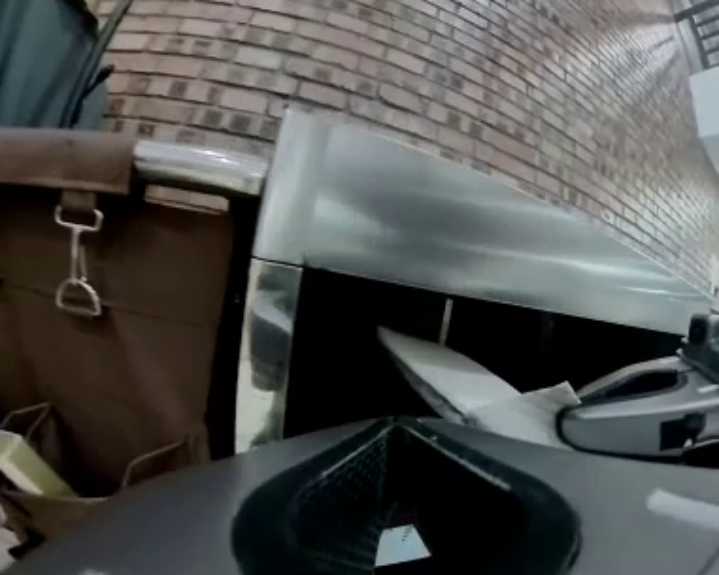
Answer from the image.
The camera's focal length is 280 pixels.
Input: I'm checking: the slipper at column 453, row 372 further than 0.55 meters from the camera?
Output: no
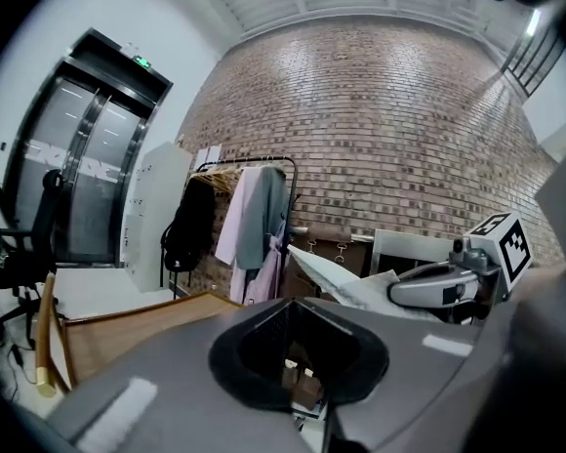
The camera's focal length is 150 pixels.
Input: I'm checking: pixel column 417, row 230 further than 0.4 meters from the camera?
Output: yes
